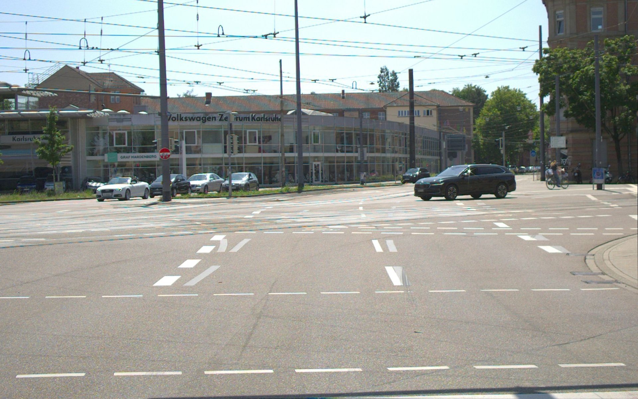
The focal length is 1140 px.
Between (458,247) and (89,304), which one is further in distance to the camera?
(458,247)

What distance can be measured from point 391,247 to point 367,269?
14.2 ft

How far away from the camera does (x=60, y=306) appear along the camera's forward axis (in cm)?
1344

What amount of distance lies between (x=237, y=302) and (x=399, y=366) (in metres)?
4.91

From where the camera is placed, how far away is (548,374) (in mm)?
8721

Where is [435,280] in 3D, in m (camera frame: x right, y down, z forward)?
(1.74, 1.23, 16.69)

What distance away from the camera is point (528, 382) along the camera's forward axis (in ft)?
27.5

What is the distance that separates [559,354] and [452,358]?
941 mm

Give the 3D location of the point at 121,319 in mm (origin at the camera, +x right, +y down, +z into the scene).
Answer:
(-2100, 1314, 12212)

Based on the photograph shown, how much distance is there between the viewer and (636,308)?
13.3 m

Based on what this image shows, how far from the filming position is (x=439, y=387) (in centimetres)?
829

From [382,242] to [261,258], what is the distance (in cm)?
408

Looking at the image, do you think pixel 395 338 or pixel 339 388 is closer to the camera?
pixel 339 388

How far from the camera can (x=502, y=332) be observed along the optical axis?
11.1 m

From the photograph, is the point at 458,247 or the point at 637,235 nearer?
the point at 458,247

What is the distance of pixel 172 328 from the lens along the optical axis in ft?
37.4

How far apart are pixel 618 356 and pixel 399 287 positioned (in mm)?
6208

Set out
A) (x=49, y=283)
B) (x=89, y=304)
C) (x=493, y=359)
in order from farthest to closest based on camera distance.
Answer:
(x=49, y=283) > (x=89, y=304) > (x=493, y=359)

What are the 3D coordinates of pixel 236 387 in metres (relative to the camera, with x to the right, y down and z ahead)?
(-0.58, 1.38, 8.26)

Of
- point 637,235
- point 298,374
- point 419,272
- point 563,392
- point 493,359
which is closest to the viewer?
point 563,392

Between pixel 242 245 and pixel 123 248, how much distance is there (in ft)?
7.88

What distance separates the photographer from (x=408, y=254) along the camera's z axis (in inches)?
832

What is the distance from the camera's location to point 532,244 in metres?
23.3
